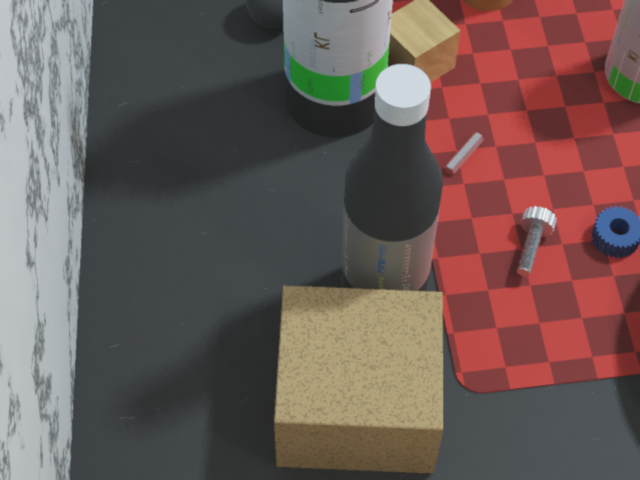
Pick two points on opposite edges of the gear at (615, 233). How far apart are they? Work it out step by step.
Physical size: about 3.7 cm
Edges: (615, 206), (615, 257)
Apparent size = 257 - 206 = 51 px
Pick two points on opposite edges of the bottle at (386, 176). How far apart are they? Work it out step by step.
Physical size: about 5.9 cm
Edges: (345, 174), (442, 179)
Apparent size = sqrt((442 - 345)^2 + (179 - 174)^2) = 97 px
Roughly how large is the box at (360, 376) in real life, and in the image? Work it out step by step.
Physical size: about 11.6 cm
Edges: (356, 469), (364, 289)
Apparent size = sqrt((364 - 356)^2 + (469 - 289)^2) = 180 px
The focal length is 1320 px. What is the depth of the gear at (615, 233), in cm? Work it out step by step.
Depth = focal length * physical size / apparent size = 1320 * 3.7 / 51 = 95.8 cm
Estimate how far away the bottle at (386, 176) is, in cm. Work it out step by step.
Depth = focal length * physical size / apparent size = 1320 * 5.9 / 97 = 80.3 cm
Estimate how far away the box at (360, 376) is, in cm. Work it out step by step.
Depth = focal length * physical size / apparent size = 1320 * 11.6 / 180 = 85.1 cm
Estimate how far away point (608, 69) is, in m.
1.006
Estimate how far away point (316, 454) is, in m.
0.833
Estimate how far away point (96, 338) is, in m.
0.902
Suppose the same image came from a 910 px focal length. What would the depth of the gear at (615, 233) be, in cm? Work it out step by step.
Depth = focal length * physical size / apparent size = 910 * 3.7 / 51 = 66.0 cm
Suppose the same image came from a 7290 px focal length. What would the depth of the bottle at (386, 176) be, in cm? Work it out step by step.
Depth = focal length * physical size / apparent size = 7290 * 5.9 / 97 = 443.4 cm
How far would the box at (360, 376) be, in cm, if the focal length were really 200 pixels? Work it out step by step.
Depth = focal length * physical size / apparent size = 200 * 11.6 / 180 = 12.9 cm
